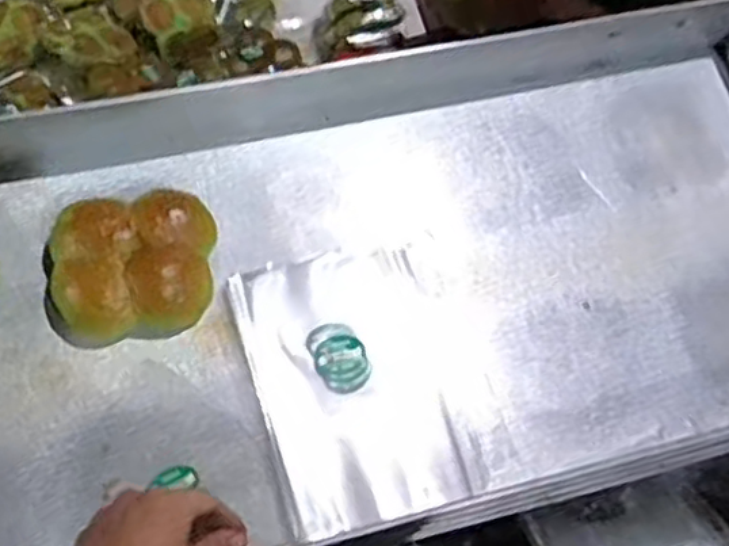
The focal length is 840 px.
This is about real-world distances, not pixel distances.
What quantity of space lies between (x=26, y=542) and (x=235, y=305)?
0.220 meters

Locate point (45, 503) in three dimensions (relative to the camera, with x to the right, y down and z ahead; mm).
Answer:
(-220, 159, 551)

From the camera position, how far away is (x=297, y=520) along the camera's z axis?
0.571 meters

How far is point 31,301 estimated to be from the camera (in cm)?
59.4

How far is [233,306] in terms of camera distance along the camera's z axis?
2.012 feet

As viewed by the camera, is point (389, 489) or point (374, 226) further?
point (374, 226)

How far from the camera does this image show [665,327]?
2.284 feet

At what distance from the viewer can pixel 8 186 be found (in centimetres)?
61.5

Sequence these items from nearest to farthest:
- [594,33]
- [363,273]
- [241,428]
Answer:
[241,428] → [363,273] → [594,33]

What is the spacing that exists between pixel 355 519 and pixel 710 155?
17.82 inches

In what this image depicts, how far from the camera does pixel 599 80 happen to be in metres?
0.767

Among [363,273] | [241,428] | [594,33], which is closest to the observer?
[241,428]

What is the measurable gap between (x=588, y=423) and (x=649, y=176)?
0.229 m

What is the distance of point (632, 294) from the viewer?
70.2cm

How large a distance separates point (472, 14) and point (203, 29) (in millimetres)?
398

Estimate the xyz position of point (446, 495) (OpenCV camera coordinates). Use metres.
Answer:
(0.058, 0.161, 0.606)

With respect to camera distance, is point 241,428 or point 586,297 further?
point 586,297

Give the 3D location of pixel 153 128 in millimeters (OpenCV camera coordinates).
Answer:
(-165, -112, 648)

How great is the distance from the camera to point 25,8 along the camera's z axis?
4.244 ft

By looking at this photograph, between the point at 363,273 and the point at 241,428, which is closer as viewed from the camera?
the point at 241,428

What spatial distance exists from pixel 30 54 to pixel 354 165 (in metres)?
0.806

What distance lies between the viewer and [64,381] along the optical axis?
581mm

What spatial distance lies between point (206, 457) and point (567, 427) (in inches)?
10.70
